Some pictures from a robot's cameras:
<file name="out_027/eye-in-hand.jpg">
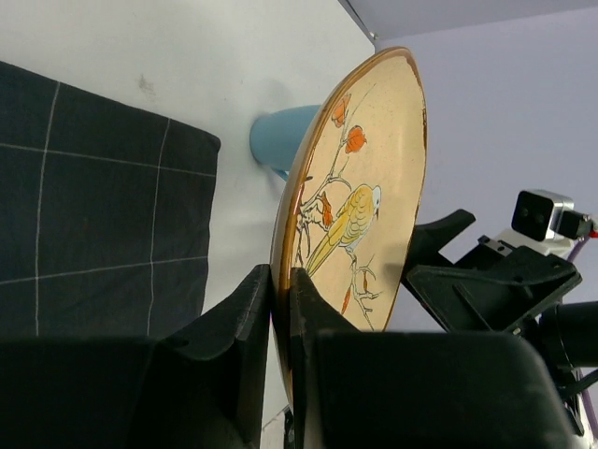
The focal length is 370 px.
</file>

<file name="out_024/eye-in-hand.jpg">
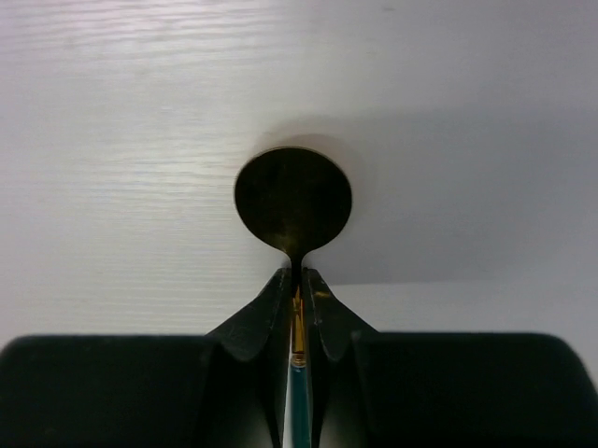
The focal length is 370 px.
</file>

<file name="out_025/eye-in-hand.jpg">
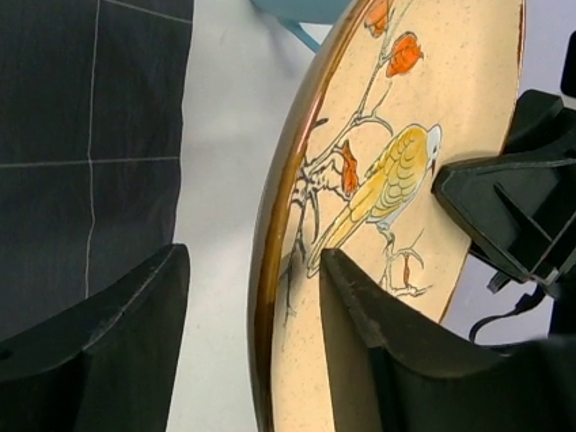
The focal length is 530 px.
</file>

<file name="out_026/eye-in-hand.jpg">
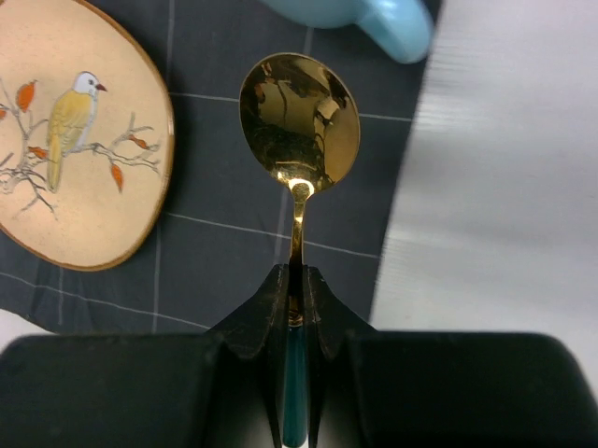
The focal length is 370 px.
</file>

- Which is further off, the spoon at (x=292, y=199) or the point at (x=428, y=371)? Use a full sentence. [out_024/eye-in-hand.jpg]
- Given the spoon at (x=292, y=199) and the point at (x=428, y=371), the farther one from the lens is the spoon at (x=292, y=199).
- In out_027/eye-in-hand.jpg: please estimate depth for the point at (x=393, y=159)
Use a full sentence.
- The distance from the camera to the point at (x=393, y=159) is 234 millimeters.
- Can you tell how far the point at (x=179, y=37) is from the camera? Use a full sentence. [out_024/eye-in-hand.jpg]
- From where the picture was taken, the point at (x=179, y=37) is about 105 millimeters away.
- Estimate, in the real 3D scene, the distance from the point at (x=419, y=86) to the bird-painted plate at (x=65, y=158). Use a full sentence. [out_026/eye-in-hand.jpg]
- A string stretched from the point at (x=419, y=86) to the bird-painted plate at (x=65, y=158) would measure 265 millimeters.
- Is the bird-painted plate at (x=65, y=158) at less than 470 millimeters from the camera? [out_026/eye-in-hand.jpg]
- Yes
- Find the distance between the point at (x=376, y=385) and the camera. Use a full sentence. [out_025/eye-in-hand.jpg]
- The image puts the point at (x=376, y=385) at a depth of 70 millimeters.
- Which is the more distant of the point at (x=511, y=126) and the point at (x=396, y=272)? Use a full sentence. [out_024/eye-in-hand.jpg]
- Of the point at (x=511, y=126) and the point at (x=396, y=272), the more distant from the viewpoint is the point at (x=396, y=272).
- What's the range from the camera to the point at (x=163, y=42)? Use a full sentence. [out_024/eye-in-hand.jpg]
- From the lens, the point at (x=163, y=42) is about 106 millimeters away.
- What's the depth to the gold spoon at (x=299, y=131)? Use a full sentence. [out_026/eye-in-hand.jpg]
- The camera depth at the gold spoon at (x=299, y=131) is 121 millimeters.
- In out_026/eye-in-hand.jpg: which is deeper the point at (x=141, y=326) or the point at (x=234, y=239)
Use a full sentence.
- Of the point at (x=141, y=326) and the point at (x=234, y=239), the more distant from the viewpoint is the point at (x=141, y=326).
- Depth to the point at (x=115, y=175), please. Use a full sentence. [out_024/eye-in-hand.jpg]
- The point at (x=115, y=175) is at a depth of 128 millimeters.
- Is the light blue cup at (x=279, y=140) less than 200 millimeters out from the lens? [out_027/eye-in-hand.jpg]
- No
